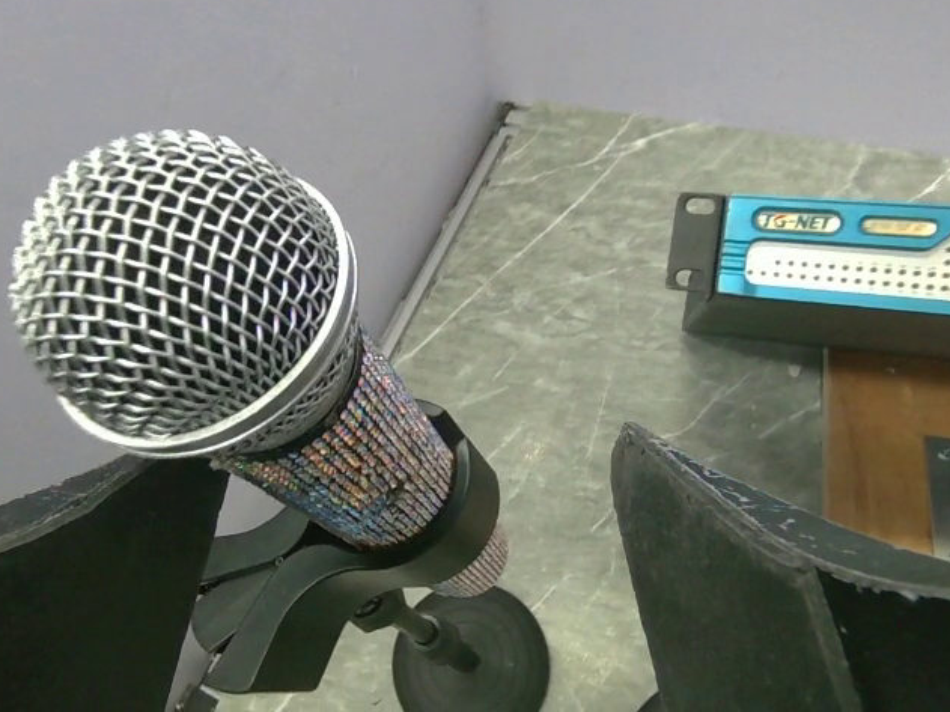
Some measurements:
Which side is the blue network switch at pixel x=896, y=283 on compared to the microphone at pixel x=188, y=283 in the image, right or left?
A: right B: left
Answer: A
Do the gripper's fingertips sit within 50 centimetres of the desk stand at pixel x=481, y=652, measured in a straight line?
A: No B: Yes
Answer: B
Depth check: is the microphone at pixel x=188, y=283 closer to or farther from the camera than the desk stand at pixel x=481, y=652 is? Choose closer or farther.
A: closer B: farther
Answer: A
Which vertical direction in the frame gets the desk stand at pixel x=481, y=652 over to the microphone at pixel x=188, y=283?
A: up B: down
Answer: A
With respect to the picture, does the desk stand at pixel x=481, y=652 head down or up to reach the blue network switch at pixel x=896, y=283?
A: down B: up
Answer: B
